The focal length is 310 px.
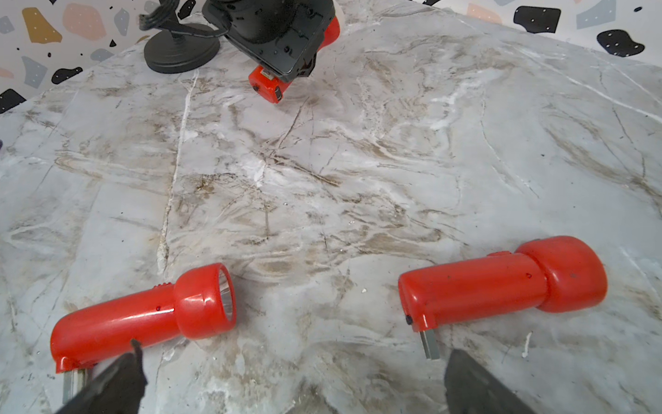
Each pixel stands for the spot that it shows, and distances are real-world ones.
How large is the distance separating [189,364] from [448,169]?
278 millimetres

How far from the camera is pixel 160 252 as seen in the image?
0.869 feet

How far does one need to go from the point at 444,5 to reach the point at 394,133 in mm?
327

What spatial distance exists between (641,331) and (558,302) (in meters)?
0.070

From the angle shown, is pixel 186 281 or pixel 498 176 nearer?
pixel 186 281

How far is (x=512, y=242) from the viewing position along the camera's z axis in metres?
0.278

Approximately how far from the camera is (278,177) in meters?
0.314

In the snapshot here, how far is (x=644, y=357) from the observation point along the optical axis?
0.233 meters

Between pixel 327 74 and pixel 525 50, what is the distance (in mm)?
262

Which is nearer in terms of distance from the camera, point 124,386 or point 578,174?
point 124,386

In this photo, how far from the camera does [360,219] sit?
287 mm

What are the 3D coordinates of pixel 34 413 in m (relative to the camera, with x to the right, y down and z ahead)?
(-0.204, 0.133, 0.197)

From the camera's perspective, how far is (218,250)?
0.876 ft

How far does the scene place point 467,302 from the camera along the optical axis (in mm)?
217

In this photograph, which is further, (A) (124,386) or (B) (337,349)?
(B) (337,349)

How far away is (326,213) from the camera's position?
0.954 ft

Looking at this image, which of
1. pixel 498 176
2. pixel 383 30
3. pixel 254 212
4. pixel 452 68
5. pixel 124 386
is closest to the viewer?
pixel 124 386

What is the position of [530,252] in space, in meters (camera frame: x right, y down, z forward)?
(0.134, 0.028, 0.234)

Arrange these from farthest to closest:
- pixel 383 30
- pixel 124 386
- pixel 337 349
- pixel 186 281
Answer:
pixel 383 30
pixel 337 349
pixel 186 281
pixel 124 386

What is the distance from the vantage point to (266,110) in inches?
14.65

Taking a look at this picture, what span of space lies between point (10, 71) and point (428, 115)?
614 millimetres

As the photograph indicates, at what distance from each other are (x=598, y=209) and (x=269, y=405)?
30.7cm

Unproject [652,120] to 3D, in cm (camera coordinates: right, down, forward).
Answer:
(32.7, -8.5, 36.1)
